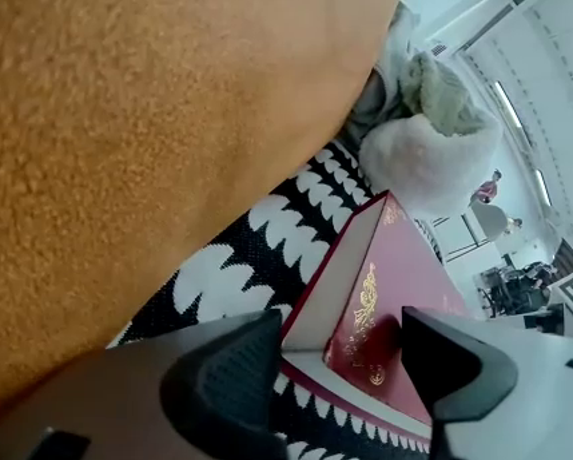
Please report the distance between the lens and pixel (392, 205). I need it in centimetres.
16.4

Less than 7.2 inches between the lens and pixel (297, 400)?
Yep.

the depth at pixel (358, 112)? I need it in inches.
9.7

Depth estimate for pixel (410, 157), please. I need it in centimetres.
18.0

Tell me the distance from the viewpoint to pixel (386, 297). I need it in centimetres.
11.6

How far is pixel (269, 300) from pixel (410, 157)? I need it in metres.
0.195

